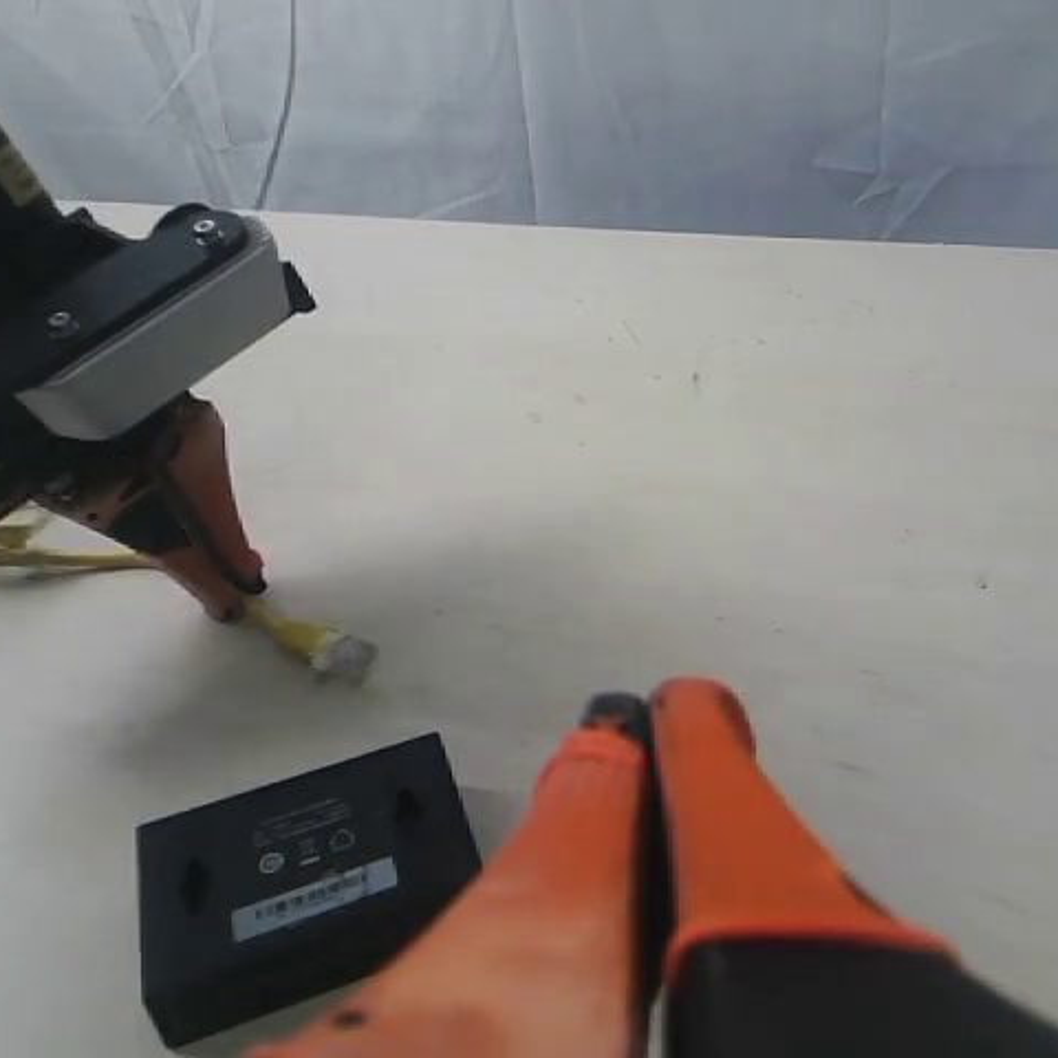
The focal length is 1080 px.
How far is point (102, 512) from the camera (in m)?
0.33
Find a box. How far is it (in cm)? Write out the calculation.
Pixel: (283, 891)
Endpoints: (264, 786), (331, 987)
Size in pixels = √((331 − 264)² + (987 − 786)²) = 212 px
Actual size ≈ 5.7 cm
Depth = focal length × actual size / size in pixels = 1080 × 5.7 / 212 = 29.0 cm
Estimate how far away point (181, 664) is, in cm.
38.0
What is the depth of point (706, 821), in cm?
8.9
